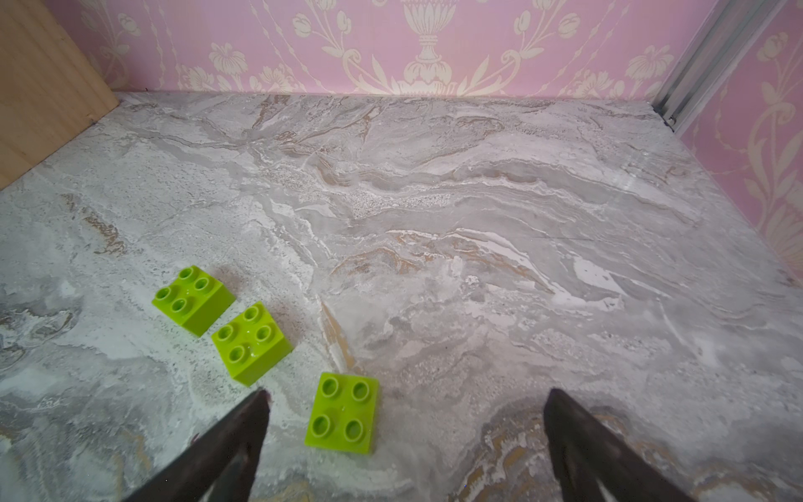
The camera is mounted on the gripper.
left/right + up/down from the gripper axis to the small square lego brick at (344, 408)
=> 30 mm left, 43 mm down
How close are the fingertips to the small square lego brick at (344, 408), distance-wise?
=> 60 mm
